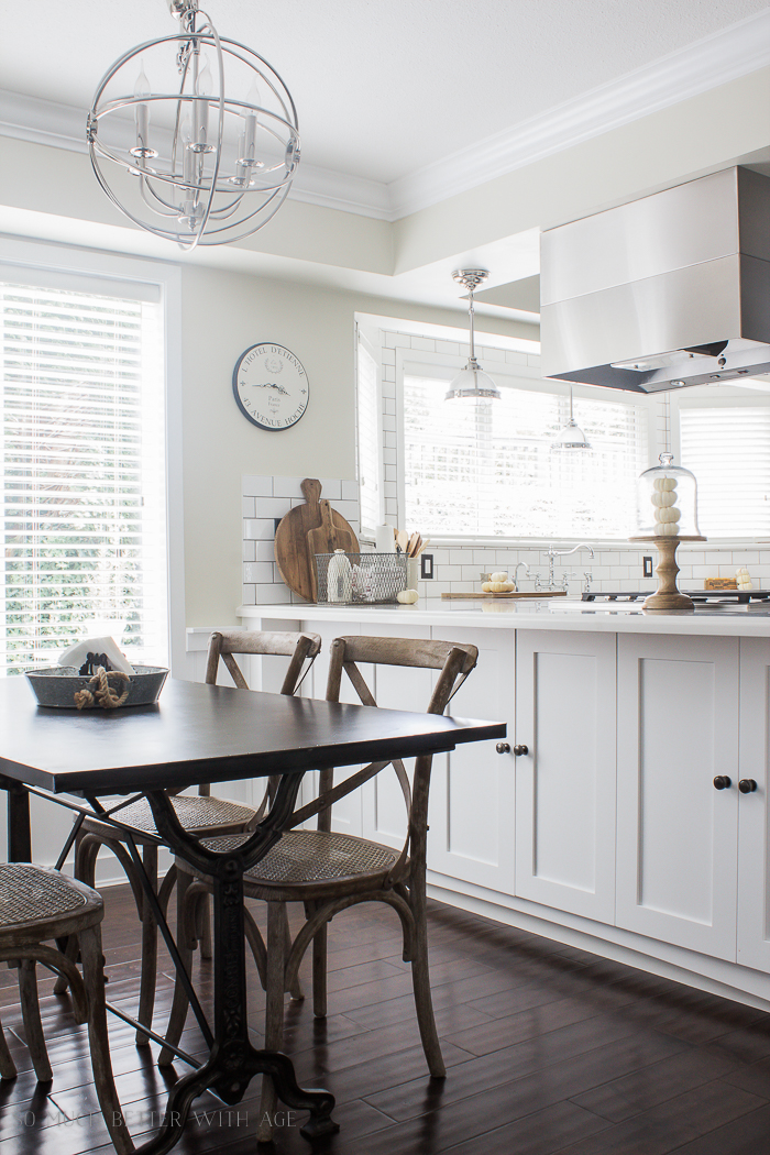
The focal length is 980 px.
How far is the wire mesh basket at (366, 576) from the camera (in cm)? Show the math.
Endpoints: (316, 576), (406, 578)
Real span ≈ 36.1 cm
Apparent span = sqrt((406 - 316)^2 + (578 - 576)^2) = 90 px
Distance = focal length * real span / apparent span = 980 * 36.1 / 90 = 393.1 cm
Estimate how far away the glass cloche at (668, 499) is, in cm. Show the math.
Endpoints: (667, 452), (667, 536)
Real span ≈ 26.1 cm
Apparent span = 536 - 452 = 84 px
Distance = focal length * real span / apparent span = 980 * 26.1 / 84 = 304.5 cm
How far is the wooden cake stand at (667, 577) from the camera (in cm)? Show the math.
Endpoints: (628, 539), (706, 539)
Real span ≈ 21.2 cm
Apparent span = 706 - 628 = 78 px
Distance = focal length * real span / apparent span = 980 * 21.2 / 78 = 266.4 cm
